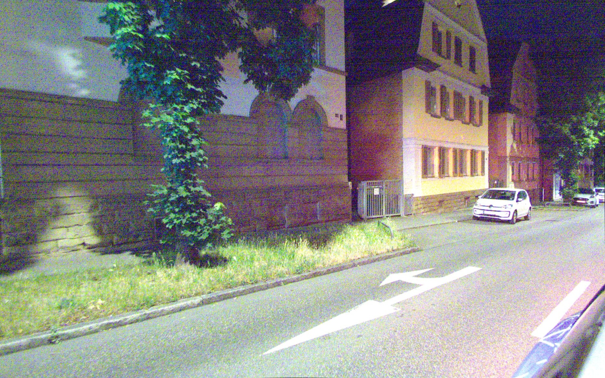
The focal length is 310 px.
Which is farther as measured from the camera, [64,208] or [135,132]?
[135,132]

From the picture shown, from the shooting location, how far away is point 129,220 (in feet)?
22.3

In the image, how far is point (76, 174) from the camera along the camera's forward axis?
620 centimetres

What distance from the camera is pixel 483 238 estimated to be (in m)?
9.12

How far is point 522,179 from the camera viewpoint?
25237 mm

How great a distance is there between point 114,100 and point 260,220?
14.9 ft

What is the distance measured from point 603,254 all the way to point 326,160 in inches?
289

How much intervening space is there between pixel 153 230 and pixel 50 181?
6.86ft

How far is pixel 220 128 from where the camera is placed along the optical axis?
822cm

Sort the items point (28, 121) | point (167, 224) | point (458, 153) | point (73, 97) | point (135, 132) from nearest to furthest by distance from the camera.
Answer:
point (167, 224), point (28, 121), point (73, 97), point (135, 132), point (458, 153)

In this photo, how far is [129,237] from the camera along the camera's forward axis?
6.80m

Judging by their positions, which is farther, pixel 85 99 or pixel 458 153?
pixel 458 153

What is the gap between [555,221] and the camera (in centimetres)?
1367

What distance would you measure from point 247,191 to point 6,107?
16.8 ft

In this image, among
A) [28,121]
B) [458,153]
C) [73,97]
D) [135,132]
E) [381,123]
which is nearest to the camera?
[28,121]

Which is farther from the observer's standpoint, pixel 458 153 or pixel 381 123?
pixel 458 153

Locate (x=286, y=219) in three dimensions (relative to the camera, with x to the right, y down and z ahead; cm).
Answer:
(-38, 101, 972)

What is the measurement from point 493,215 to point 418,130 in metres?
4.81

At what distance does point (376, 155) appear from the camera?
16284 mm

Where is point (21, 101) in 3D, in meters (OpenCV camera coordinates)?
(-5.02, -1.46, 5.68)

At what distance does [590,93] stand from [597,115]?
19.1ft

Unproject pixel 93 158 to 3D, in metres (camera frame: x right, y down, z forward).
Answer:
(-4.19, -0.52, 6.39)

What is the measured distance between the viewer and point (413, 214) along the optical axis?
1428cm
